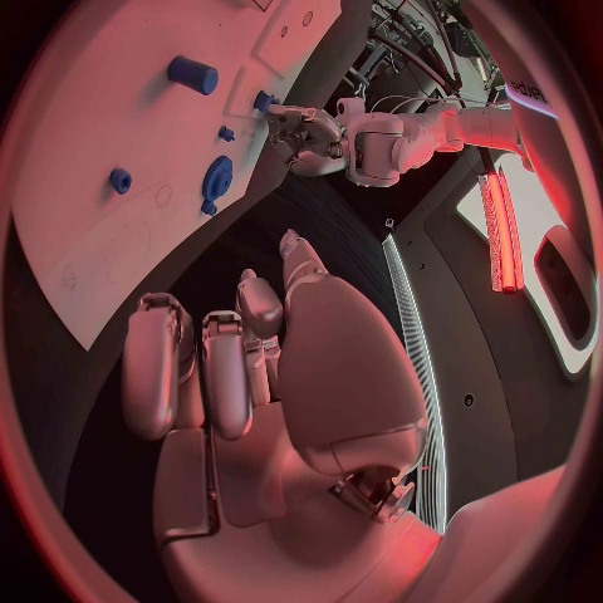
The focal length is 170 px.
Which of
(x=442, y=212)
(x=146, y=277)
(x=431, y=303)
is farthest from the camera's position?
(x=442, y=212)

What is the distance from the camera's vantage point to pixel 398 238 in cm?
236.1

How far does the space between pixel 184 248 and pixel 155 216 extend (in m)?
0.129

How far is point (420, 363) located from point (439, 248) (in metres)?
1.228

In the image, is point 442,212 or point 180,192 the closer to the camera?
point 180,192

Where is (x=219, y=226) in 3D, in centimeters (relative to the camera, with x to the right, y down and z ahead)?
(-18.7, -14.4, 36.6)

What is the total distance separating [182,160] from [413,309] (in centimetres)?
200.1

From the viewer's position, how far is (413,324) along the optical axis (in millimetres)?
1479

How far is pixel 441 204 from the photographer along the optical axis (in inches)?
73.19

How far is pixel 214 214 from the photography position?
244 millimetres

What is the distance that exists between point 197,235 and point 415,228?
9.368 ft

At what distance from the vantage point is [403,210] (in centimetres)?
236.9

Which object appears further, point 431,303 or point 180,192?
point 431,303

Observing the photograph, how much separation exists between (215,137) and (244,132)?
72mm

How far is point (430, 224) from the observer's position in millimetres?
1898

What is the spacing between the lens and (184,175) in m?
0.152

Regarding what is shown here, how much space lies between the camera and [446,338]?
1.114 metres

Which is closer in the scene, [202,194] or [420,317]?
[202,194]

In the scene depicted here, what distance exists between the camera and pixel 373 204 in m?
2.376

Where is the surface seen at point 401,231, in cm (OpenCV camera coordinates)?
(170.4, -91.6, 237.8)

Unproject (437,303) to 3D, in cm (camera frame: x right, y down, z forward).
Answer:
(139.9, 1.5, 134.4)

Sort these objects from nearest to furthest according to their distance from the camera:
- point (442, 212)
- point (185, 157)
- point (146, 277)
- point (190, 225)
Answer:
point (185, 157), point (146, 277), point (190, 225), point (442, 212)

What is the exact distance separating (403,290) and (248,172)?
204.6 centimetres
